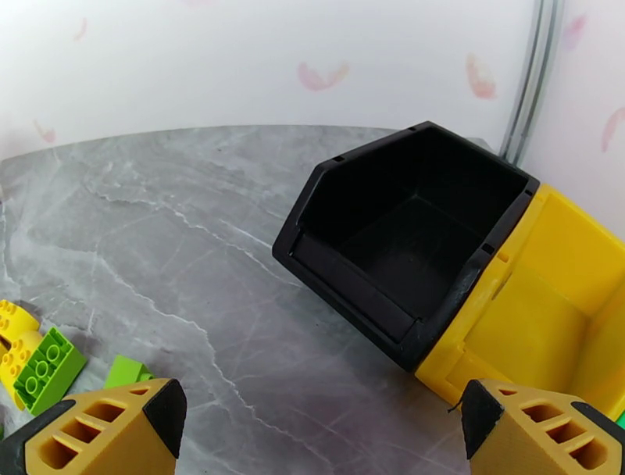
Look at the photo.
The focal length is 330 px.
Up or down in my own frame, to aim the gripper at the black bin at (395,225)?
down
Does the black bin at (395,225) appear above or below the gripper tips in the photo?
above
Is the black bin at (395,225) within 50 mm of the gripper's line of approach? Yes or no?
no
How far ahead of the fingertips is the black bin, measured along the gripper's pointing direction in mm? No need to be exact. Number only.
203
